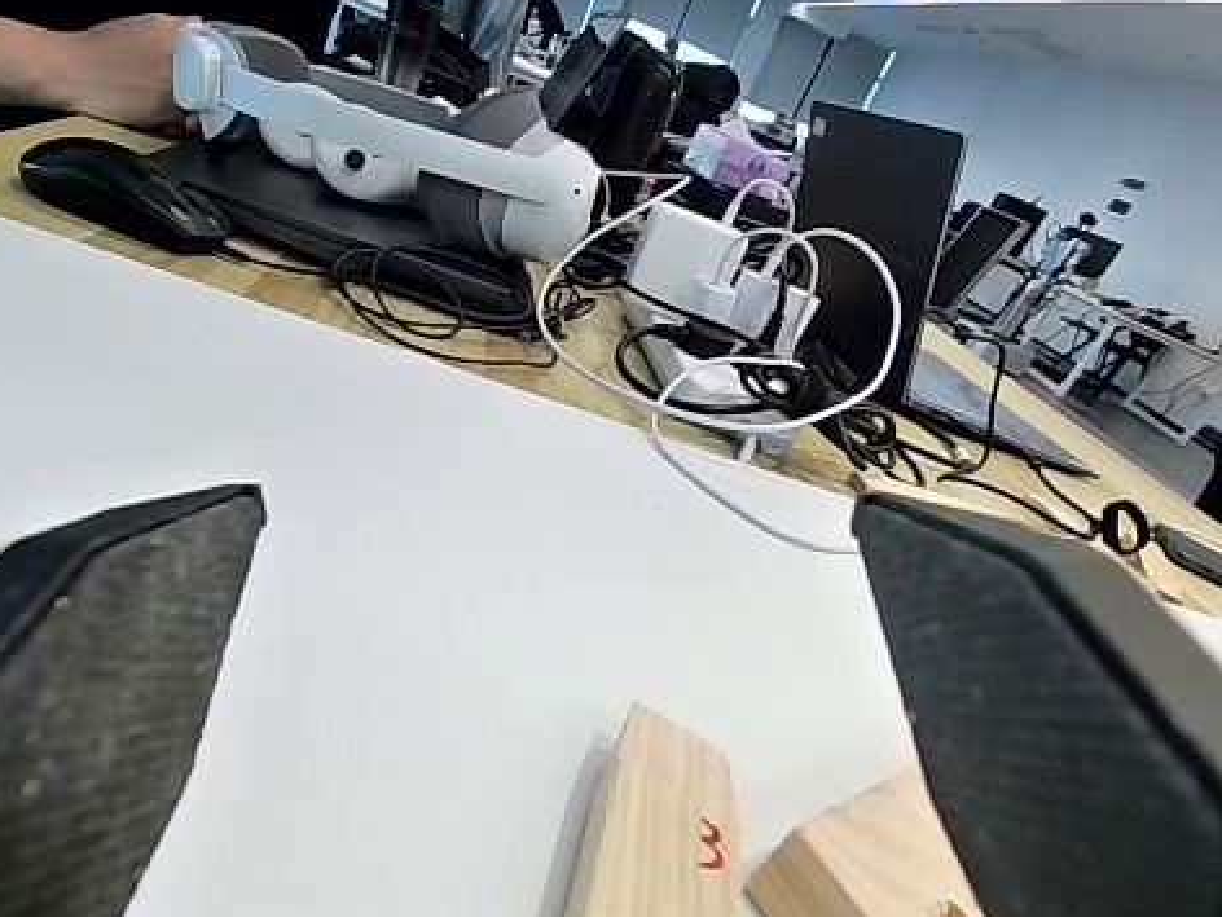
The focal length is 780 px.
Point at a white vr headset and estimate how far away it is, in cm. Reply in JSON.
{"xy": [498, 182], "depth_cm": 51.4}
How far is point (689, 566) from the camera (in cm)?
35.6
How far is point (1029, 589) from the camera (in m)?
0.063
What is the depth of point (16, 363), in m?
0.294
